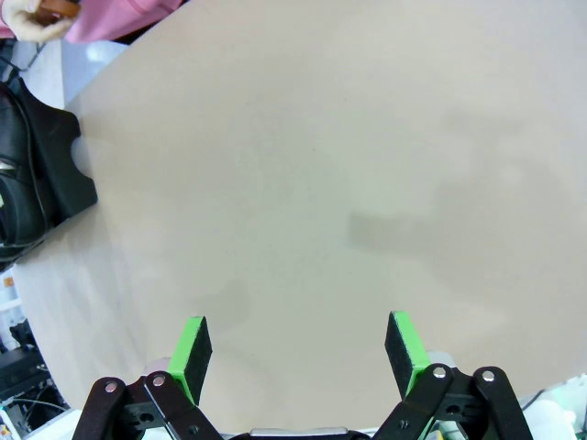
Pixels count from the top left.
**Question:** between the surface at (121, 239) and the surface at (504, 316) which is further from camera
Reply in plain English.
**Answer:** Comparing the surface at (121, 239) with the surface at (504, 316), the object at greater depth is the surface at (121, 239).

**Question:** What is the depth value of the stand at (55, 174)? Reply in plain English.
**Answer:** In this image, the depth of the stand at (55, 174) is roughly 38.6cm.

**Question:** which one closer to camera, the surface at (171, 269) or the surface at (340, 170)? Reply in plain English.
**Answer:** In the comparison between the surface at (171, 269) and the surface at (340, 170), the closer to the camera is the surface at (340, 170).

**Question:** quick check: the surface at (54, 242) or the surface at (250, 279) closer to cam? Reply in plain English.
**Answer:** For the surface at (54, 242) versus the surface at (250, 279), closer to the camera is the surface at (250, 279).

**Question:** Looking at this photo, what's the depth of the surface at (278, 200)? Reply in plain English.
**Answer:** The surface at (278, 200) appears at a camera distance of 35.0cm.

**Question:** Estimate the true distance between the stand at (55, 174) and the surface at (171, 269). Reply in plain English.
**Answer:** The actual distance between the stand at (55, 174) and the surface at (171, 269) is close to 22.5cm.

